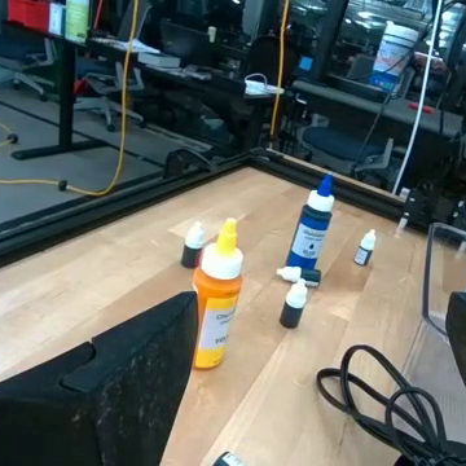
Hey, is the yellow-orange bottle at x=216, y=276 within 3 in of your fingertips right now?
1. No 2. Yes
1

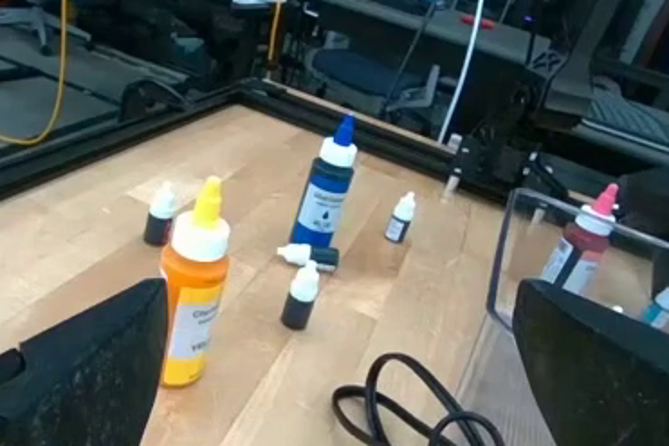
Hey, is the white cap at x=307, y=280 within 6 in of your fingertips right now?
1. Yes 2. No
2

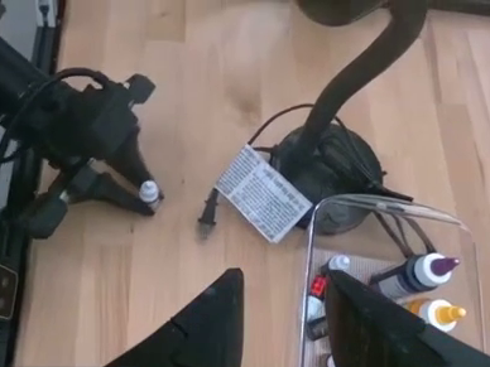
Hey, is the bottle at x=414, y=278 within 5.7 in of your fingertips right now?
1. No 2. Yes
1

